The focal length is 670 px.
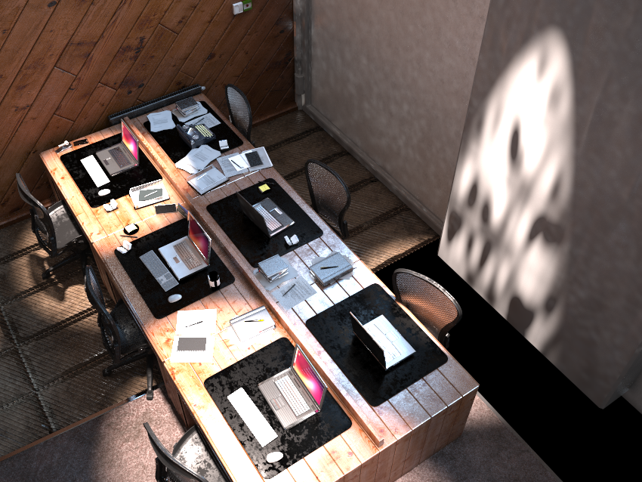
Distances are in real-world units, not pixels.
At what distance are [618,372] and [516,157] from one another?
5.59 feet

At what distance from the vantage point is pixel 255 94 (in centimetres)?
748

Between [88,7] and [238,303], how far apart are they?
2947 millimetres

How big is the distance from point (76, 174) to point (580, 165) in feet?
13.9

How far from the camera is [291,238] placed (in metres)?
5.50

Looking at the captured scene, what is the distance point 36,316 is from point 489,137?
13.5ft

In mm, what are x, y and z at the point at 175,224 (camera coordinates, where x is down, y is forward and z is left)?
(-137, 5620, 1228)

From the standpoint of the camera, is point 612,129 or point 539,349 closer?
point 612,129

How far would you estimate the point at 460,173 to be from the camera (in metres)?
5.44

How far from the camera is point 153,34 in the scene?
20.6 feet

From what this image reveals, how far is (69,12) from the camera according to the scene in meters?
5.67

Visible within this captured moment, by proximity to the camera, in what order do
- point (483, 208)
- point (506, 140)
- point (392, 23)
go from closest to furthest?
point (506, 140), point (483, 208), point (392, 23)

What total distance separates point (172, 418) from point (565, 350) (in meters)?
3.10

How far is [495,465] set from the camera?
5021 mm

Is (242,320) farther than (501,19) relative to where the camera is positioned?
Yes

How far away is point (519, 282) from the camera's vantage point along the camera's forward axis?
5.40m

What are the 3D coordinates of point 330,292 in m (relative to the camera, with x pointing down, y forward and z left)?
(0.40, 5.16, -0.07)

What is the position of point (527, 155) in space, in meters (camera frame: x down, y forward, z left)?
(-0.60, 4.71, -1.44)

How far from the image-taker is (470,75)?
17.5 feet

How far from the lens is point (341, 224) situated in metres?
5.81

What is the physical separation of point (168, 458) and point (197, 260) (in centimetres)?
177

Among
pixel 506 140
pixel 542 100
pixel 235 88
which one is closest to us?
pixel 542 100
